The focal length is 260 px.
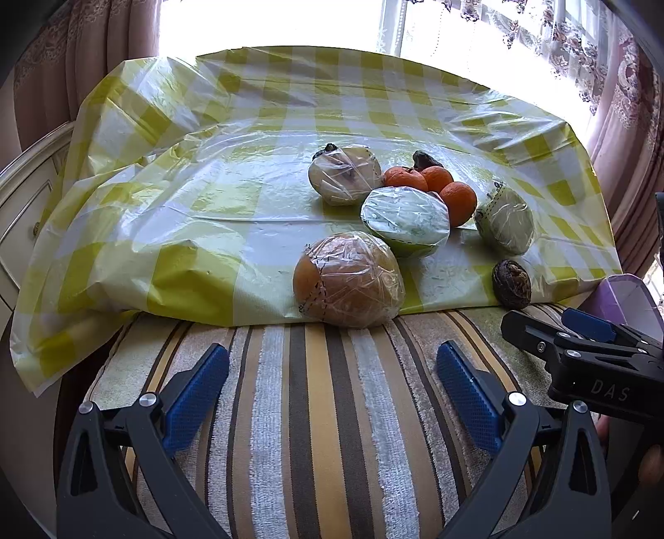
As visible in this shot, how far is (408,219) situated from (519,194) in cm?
29.2

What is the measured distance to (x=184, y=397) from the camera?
7.1 cm

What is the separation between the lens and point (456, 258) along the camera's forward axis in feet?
0.607

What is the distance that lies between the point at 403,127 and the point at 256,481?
0.554 metres

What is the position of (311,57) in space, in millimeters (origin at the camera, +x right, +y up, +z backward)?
(-52, 524, -446)

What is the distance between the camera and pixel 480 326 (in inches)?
5.43

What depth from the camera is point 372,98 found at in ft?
1.556

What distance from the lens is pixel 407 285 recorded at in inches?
6.40

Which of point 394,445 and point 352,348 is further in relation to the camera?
point 352,348

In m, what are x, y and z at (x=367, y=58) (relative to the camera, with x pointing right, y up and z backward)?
(0.086, 0.542, -0.462)

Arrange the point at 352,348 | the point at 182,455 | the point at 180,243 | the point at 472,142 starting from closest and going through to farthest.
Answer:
the point at 182,455 → the point at 352,348 → the point at 180,243 → the point at 472,142

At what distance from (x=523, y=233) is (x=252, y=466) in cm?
24.6

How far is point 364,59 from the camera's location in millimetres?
462

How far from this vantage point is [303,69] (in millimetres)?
454

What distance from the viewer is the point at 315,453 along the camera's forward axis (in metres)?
0.078

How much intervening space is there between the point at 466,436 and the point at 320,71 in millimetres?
673

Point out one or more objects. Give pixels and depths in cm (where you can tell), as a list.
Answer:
- striped towel (315, 414): 9.2 cm
- dark wrinkled fruit (511, 283): 15.4 cm
- plastic-wrapped brownish fruit (346, 279): 12.5 cm
- yellow checked plastic cloth (207, 199): 20.2 cm
- white cabinet (25, 199)
- wrapped green half fruit (406, 221): 15.7 cm

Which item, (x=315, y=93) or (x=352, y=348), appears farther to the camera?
(x=315, y=93)
